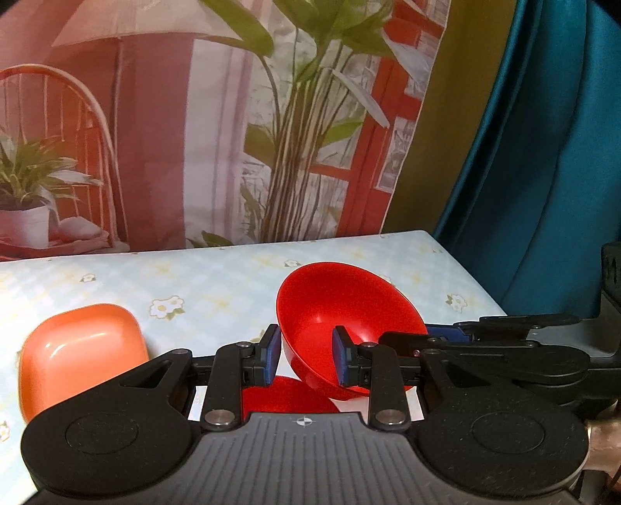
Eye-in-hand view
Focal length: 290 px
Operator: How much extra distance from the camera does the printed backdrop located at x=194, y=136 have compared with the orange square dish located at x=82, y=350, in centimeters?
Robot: 16.0cm
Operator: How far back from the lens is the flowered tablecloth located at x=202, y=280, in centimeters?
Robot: 37.3cm
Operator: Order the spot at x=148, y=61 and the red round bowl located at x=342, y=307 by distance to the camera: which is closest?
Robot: The red round bowl located at x=342, y=307
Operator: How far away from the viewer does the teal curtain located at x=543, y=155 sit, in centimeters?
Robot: 35.0cm
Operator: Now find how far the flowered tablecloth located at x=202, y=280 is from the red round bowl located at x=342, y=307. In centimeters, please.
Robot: 21.8cm
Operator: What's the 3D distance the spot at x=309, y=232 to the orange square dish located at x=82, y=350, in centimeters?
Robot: 42.8cm
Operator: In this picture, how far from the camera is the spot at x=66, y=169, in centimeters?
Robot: 32.4cm
